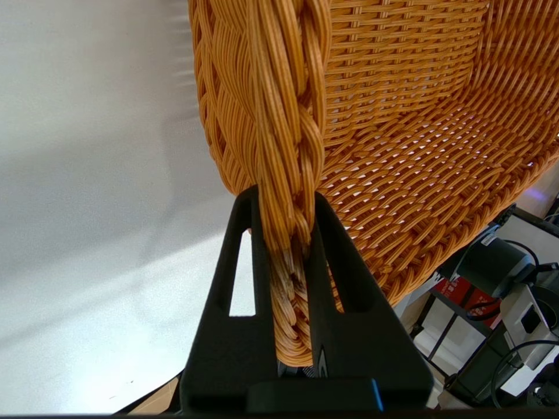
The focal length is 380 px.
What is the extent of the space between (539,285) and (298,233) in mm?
584

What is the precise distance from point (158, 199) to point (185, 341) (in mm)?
134

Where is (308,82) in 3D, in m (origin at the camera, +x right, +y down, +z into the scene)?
(0.006, -0.030, 0.088)

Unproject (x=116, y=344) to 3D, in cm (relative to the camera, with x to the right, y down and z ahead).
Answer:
(-10.4, 8.6, 23.1)

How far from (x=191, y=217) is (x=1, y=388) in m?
0.138

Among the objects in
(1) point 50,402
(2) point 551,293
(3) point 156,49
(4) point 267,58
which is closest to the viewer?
(4) point 267,58

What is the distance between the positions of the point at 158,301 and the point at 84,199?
0.095 meters

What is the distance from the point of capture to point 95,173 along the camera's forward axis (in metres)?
0.164

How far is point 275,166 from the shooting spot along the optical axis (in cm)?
9.3

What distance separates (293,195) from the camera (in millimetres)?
98

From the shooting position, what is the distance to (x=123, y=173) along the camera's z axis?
17.3 cm

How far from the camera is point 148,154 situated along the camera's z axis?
177 millimetres

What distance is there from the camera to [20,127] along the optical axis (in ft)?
0.444

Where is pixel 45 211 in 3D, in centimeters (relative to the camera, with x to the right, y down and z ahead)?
(-10.3, 0.1, 15.8)

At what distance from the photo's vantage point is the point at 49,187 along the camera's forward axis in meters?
0.154

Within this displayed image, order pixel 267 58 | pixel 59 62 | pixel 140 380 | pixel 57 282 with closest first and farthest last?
pixel 267 58 < pixel 59 62 < pixel 57 282 < pixel 140 380

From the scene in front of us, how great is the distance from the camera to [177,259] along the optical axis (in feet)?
0.743

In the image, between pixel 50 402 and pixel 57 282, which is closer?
pixel 57 282

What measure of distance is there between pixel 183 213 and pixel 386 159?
4.83 inches

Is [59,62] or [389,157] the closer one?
[59,62]

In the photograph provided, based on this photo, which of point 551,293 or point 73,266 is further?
point 551,293

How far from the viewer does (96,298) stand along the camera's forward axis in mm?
201
